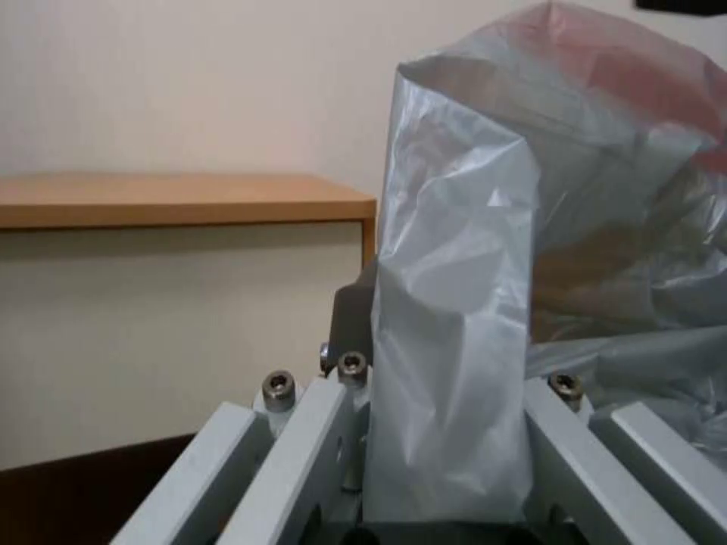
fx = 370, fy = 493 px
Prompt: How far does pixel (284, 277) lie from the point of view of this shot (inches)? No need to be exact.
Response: 13in

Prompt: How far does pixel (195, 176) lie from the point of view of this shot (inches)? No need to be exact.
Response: 22in

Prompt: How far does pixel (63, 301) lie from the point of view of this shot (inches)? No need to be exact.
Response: 11in

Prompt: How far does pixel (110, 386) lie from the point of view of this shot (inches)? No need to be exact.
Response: 12in

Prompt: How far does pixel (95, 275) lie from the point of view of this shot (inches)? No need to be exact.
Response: 11in

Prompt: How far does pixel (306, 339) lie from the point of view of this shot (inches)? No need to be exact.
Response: 14in

